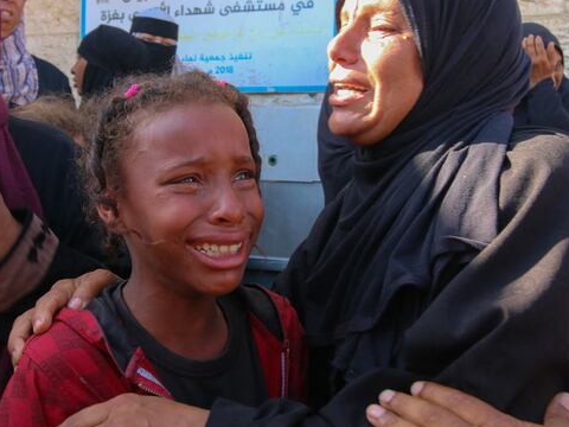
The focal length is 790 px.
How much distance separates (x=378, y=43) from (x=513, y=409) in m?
0.88

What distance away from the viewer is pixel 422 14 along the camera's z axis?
179cm

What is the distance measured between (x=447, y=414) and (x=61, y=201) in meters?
1.33

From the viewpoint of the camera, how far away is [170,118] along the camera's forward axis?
5.53ft

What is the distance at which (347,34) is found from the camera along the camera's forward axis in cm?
187

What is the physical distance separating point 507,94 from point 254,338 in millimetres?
829

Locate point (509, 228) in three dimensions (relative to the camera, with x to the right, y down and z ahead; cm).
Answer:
(41, 3, 144)

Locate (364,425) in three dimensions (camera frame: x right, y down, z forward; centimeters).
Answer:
(14, 38, 141)

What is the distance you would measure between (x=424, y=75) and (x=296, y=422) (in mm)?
855

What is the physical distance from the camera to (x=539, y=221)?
1450mm

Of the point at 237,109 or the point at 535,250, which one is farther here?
the point at 237,109

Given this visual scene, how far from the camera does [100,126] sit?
184 centimetres

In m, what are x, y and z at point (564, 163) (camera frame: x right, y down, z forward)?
(0.54, -0.10, 1.51)

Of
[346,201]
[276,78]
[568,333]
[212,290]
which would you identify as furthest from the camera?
[276,78]

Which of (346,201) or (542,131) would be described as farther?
(346,201)

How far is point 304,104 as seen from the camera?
16.2ft

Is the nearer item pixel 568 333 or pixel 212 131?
pixel 568 333

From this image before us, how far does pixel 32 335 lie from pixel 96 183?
14.9 inches

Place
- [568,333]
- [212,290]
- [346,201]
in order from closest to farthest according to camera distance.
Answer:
[568,333]
[212,290]
[346,201]

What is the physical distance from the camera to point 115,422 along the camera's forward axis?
144 centimetres

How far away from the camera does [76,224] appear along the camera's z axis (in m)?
2.22

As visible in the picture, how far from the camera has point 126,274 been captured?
2175 mm

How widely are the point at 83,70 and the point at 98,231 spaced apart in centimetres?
255
